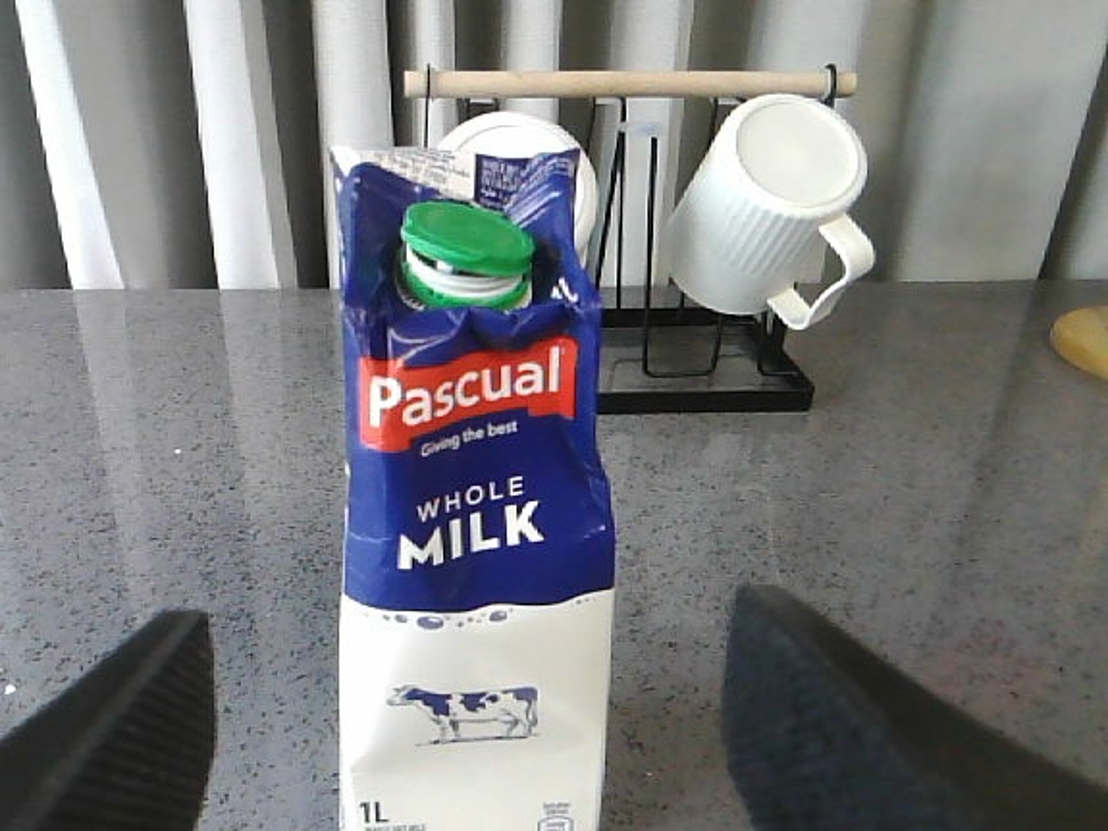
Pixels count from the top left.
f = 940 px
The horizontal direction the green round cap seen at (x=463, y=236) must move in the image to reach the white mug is right.
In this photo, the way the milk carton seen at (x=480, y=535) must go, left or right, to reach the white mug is right.
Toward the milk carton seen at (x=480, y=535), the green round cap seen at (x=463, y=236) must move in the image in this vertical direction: down.
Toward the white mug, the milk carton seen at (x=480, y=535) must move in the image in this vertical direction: up.
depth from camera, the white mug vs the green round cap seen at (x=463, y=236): farther
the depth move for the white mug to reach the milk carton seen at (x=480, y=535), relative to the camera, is closer
